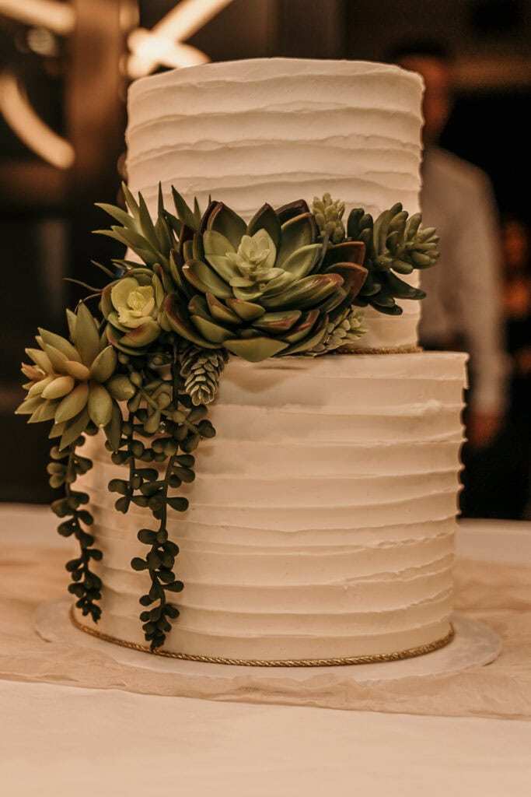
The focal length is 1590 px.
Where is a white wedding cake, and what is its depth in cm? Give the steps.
Pixel: (301, 427)
Endpoints: (287, 59), (310, 657)
Span in pixels = √((310 - 287)² + (657 - 59)²) = 598 px
Real span ≈ 31.9 cm
Depth = focal length · real span / span in pixels = 1590 · 31.9 / 598 = 84.8 cm
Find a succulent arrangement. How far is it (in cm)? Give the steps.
Pixel: (192, 349)
Endpoints: (52, 507), (335, 201)
Span in pixels = √((335 - 52)² + (507 - 201)²) = 417 px
Real span ≈ 21.2 cm
Depth = focal length · real span / span in pixels = 1590 · 21.2 / 417 = 80.8 cm
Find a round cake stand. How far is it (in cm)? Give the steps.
Pixel: (267, 678)
Endpoints: (37, 630), (493, 659)
Span in pixels = √((493 - 37)² + (659 - 630)²) = 457 px
Real span ≈ 24.0 cm
Depth = focal length · real span / span in pixels = 1590 · 24.0 / 457 = 83.5 cm
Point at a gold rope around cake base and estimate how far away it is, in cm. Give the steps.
Pixel: (264, 661)
Endpoints: (73, 623), (449, 641)
Span in pixels = √((449 - 73)² + (641 - 623)²) = 376 px
Real span ≈ 20.2 cm
Depth = focal length · real span / span in pixels = 1590 · 20.2 / 376 = 85.4 cm
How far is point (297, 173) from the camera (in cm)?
85.2
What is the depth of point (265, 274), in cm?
77.6
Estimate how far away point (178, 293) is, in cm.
80.3
